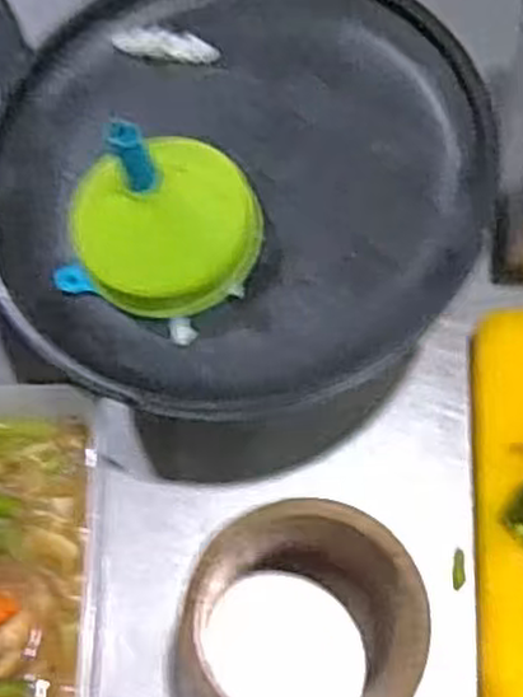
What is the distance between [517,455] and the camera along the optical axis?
1.630ft

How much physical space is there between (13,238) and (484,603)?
1.007 ft

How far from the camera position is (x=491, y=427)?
508 mm

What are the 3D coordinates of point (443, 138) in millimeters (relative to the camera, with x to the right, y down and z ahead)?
(86, -97, 441)

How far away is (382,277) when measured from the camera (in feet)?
1.407

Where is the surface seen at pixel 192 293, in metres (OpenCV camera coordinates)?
(-0.032, -0.025, 0.437)

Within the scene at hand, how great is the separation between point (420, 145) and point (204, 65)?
13.0 cm

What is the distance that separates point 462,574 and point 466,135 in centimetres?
23.2

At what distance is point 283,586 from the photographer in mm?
485

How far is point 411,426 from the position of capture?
53.5 centimetres

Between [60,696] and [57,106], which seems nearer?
[60,696]

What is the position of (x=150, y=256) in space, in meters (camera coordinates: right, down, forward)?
(-0.049, -0.040, 0.426)

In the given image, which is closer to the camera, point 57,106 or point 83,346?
point 83,346

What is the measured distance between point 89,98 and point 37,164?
46 mm

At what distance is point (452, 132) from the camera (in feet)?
1.445

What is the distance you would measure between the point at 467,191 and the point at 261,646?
254 millimetres

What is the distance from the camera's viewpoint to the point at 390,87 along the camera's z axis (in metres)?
0.465

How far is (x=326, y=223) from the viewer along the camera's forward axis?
45.6cm

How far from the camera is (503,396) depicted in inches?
20.19

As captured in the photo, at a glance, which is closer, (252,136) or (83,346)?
(83,346)

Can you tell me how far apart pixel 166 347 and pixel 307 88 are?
0.156 metres
